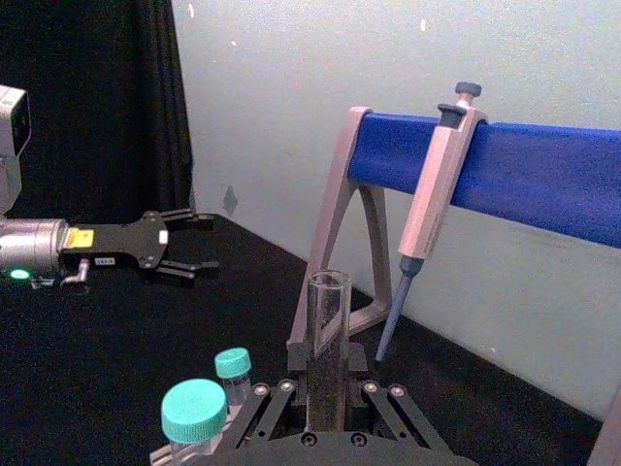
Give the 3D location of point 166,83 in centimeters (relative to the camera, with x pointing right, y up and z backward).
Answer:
(-34.2, 36.3, -91.8)

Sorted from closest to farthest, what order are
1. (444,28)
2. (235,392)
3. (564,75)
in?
(235,392) → (564,75) → (444,28)

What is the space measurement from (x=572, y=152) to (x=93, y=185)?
954 mm

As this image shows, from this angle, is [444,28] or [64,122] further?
[64,122]

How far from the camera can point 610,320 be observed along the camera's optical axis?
1.119ft

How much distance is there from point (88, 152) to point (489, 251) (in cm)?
87.0

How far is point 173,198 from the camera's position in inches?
39.69

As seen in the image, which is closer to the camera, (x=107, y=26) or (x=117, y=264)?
(x=117, y=264)

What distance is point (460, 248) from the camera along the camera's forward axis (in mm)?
443

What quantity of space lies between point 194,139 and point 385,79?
61.8cm

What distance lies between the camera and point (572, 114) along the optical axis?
13.07 inches

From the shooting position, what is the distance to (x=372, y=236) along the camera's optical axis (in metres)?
0.466

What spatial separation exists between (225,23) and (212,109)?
0.593 feet

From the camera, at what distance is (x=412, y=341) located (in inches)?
18.44

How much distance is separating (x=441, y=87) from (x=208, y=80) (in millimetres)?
582

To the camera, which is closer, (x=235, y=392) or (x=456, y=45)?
(x=235, y=392)

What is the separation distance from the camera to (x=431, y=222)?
0.292 m

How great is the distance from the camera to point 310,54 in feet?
1.885

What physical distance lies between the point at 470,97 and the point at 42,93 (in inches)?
34.41

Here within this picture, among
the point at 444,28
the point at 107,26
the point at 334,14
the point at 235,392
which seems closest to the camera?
the point at 235,392

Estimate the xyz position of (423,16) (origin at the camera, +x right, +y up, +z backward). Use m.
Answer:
(0.128, 0.240, -0.420)

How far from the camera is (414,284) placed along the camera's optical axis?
505mm

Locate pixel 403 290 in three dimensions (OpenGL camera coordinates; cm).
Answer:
(7.8, -4.7, -31.6)
